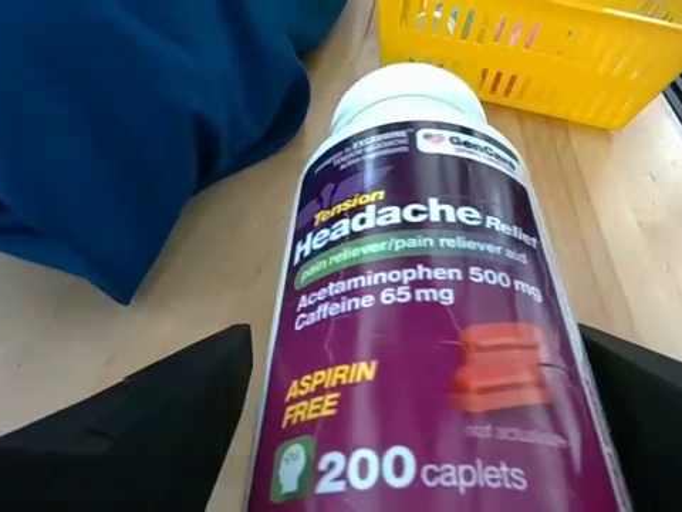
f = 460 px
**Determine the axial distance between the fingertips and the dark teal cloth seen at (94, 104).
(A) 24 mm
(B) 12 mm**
(A) 24 mm

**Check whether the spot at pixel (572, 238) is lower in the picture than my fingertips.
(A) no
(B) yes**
(A) no

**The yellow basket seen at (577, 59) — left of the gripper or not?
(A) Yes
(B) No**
(B) No

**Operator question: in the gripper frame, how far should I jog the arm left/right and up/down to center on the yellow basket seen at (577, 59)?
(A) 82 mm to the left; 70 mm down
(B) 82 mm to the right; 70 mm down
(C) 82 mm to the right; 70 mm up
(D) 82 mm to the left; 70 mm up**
(C) 82 mm to the right; 70 mm up

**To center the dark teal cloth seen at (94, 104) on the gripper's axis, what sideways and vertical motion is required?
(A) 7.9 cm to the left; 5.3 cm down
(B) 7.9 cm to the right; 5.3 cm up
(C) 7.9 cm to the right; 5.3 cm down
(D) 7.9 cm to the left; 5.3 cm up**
(D) 7.9 cm to the left; 5.3 cm up

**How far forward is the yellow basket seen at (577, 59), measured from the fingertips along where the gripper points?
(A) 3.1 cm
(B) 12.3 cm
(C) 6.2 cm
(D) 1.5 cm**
(B) 12.3 cm

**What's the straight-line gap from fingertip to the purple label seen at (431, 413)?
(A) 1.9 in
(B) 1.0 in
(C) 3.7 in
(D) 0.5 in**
(A) 1.9 in

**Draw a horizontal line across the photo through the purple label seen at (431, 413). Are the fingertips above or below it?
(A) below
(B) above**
(B) above

